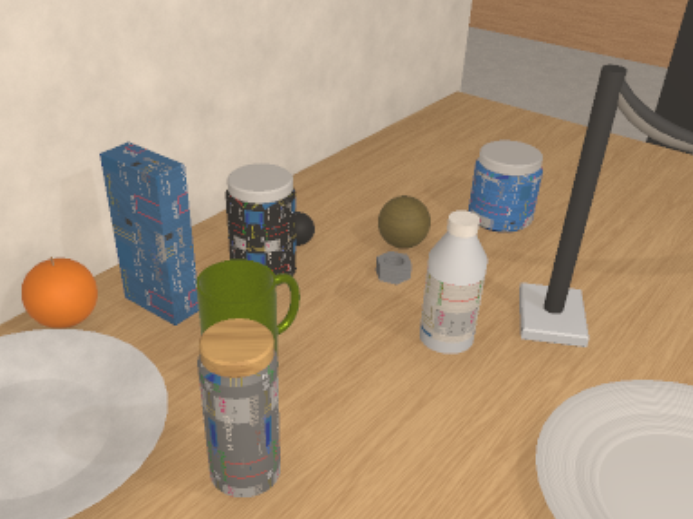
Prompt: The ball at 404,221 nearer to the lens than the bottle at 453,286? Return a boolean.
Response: False

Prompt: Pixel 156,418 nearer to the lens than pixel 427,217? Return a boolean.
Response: True

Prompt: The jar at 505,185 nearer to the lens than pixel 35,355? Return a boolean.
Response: False

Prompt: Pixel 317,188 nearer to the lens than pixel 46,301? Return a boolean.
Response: False

